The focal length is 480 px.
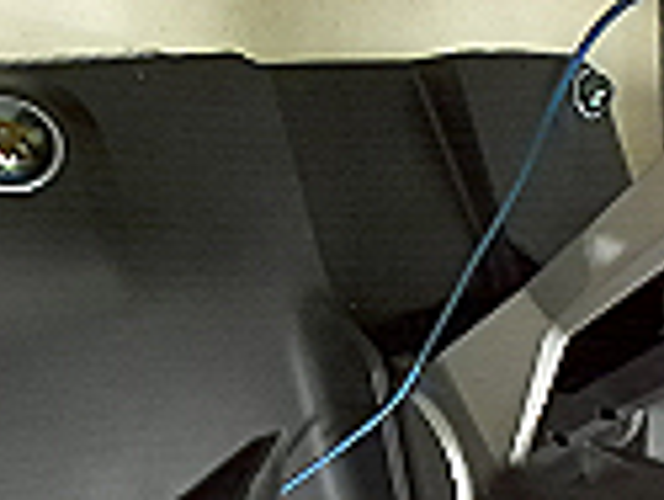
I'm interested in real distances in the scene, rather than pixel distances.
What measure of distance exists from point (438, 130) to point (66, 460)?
0.399m

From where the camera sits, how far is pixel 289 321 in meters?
0.327

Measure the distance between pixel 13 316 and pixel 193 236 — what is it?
0.349 feet

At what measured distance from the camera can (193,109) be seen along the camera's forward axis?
329 mm

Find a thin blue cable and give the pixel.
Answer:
[486,247]

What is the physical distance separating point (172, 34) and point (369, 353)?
50.1 cm

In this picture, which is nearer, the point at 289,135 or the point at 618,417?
the point at 618,417

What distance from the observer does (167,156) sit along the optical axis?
31.8 cm

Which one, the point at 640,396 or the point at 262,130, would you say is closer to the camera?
the point at 640,396

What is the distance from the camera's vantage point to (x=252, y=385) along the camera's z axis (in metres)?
0.312

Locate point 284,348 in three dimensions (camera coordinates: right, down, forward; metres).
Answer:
(-0.032, 0.066, 0.323)

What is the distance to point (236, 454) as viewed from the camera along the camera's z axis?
0.112 m

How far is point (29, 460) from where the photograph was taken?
0.883 ft

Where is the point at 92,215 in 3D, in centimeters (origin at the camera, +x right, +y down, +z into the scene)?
(-14.3, -2.1, 29.8)

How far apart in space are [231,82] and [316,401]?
8.92 inches

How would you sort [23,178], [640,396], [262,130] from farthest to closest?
[262,130]
[23,178]
[640,396]

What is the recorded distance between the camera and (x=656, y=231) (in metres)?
0.203

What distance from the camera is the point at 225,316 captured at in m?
0.315
